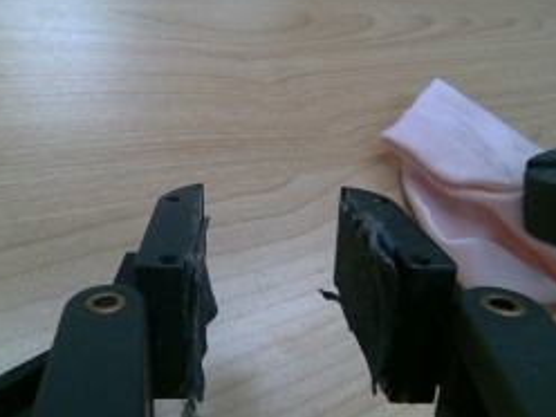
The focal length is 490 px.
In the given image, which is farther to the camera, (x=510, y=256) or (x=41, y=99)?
(x=510, y=256)

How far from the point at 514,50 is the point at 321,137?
201mm

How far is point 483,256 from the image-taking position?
175 mm

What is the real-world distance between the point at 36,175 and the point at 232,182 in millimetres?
60

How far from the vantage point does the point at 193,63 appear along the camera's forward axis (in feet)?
0.620

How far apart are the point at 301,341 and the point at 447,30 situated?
0.793 ft

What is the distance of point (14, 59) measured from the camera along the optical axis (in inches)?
6.04

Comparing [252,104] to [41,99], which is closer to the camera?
[41,99]

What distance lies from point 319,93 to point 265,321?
0.374 ft

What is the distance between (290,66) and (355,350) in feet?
0.422

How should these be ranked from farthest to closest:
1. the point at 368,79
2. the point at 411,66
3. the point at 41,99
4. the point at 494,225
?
the point at 411,66
the point at 368,79
the point at 494,225
the point at 41,99

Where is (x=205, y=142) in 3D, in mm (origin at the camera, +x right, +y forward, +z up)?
(-25, 165, 23)

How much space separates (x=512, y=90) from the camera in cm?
28.5

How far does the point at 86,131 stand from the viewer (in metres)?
0.147

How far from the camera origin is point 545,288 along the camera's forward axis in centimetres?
17.6

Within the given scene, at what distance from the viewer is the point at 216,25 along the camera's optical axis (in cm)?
21.1

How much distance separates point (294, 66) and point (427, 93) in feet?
0.185

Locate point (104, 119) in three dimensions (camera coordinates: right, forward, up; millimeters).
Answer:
(-56, 153, 29)

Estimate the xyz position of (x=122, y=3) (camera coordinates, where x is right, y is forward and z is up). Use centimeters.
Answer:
(-6.5, 19.6, 8.5)

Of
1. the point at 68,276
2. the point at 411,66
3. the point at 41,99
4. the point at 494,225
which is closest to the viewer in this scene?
the point at 68,276

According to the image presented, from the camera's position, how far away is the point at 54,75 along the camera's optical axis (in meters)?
0.157

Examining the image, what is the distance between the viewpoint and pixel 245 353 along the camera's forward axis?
0.124m

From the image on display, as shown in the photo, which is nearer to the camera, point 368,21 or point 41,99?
point 41,99
